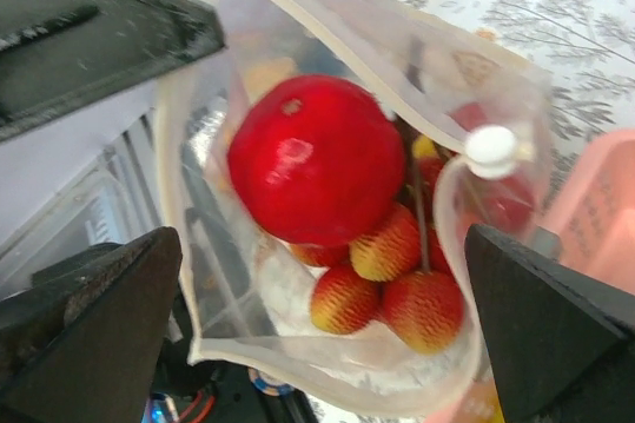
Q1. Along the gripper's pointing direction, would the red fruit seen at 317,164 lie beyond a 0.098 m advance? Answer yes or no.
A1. No.

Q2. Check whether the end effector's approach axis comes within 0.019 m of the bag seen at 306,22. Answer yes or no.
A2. No.

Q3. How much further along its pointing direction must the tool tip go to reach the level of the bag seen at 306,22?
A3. 0.055 m.

